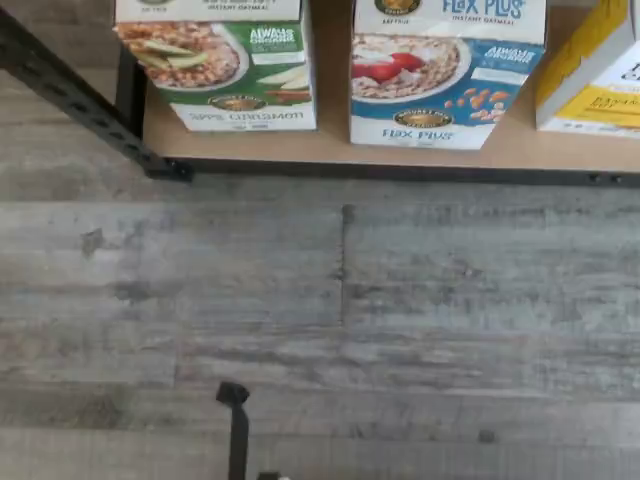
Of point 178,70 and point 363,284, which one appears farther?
point 363,284

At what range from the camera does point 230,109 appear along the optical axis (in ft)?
1.725

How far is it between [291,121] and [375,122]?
0.085 metres

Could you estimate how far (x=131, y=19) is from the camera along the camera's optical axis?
398mm

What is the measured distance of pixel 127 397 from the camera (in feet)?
2.155

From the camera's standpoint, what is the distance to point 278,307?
657 mm

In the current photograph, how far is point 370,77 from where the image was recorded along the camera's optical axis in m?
0.443

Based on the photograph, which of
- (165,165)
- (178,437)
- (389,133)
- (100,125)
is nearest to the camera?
(100,125)

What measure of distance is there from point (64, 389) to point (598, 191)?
24.26 inches

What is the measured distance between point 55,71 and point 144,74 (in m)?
0.192

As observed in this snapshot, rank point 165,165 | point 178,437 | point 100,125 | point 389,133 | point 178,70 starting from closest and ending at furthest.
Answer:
point 178,70 → point 100,125 → point 389,133 → point 165,165 → point 178,437

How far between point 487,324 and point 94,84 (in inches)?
20.14

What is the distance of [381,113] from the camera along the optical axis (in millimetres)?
499

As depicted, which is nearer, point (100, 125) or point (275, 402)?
point (100, 125)

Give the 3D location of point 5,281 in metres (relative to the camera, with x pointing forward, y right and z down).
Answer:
(0.675, -0.359, 0.034)

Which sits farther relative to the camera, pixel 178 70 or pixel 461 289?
pixel 461 289

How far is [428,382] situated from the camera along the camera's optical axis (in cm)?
64.1

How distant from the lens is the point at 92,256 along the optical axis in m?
0.673

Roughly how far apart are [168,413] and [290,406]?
0.132 m

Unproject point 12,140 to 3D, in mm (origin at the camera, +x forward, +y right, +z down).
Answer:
(691, -360, -126)

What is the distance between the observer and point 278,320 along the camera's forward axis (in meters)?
0.655

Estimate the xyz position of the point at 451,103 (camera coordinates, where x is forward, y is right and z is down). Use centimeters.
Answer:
(47.4, 9.6, -11.6)

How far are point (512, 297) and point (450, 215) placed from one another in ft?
0.359
